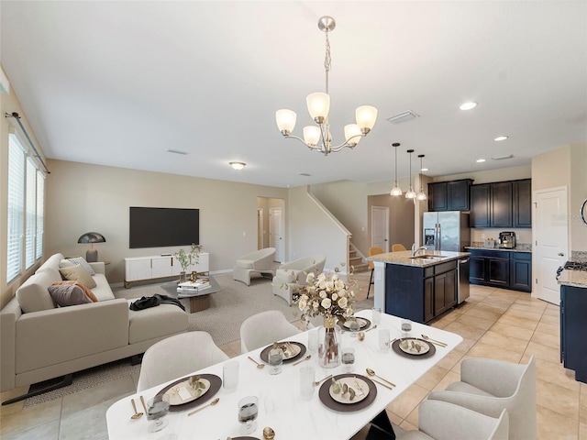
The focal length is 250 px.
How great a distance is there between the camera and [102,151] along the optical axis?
467 cm

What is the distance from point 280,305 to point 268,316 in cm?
272

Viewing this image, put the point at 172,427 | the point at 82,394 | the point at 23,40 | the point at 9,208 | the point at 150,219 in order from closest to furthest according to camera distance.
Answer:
the point at 172,427 → the point at 23,40 → the point at 82,394 → the point at 9,208 → the point at 150,219

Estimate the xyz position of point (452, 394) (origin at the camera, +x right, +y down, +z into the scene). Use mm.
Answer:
(828, 909, 1321)

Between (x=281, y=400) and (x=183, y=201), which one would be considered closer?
(x=281, y=400)

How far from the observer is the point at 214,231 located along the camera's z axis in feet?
24.3

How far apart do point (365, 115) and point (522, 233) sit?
623cm

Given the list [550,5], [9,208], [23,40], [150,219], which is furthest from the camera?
[150,219]

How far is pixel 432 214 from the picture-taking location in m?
6.43

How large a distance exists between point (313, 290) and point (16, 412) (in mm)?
2629

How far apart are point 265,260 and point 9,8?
547 centimetres

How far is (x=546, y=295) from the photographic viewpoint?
15.4 ft

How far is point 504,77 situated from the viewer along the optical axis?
7.38 feet

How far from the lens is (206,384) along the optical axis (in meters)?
1.26

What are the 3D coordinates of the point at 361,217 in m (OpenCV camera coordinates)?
(2.15, -0.07, 8.01)

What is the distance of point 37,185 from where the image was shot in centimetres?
421

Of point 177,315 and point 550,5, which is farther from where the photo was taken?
point 177,315

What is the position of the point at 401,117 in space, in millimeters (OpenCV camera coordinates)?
(1298, -1232, 3061)

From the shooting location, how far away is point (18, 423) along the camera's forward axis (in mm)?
1903

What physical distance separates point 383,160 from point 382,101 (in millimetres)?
2651

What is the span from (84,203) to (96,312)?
168 inches

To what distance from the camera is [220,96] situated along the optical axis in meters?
2.63

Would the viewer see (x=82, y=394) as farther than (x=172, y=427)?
Yes
